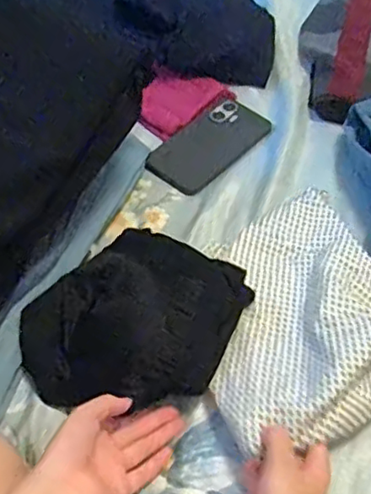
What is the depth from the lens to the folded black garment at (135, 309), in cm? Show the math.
Edges: (22, 309), (246, 308)
True size across the line of sight ≈ 20.5 cm
Apparent size = sqrt((246 - 22)^2 + (309 - 308)^2) = 224 px
Focal length ≈ 610 px
Depth = focal length * true size / apparent size = 610 * 20.5 / 224 = 55.8 cm
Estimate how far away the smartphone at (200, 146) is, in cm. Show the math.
Edges: (164, 181), (250, 109)
True size across the line of sight ≈ 14.1 cm
Apparent size = sqrt((250 - 164)^2 + (181 - 109)^2) = 112 px
Depth = focal length * true size / apparent size = 610 * 14.1 / 112 = 76.8 cm
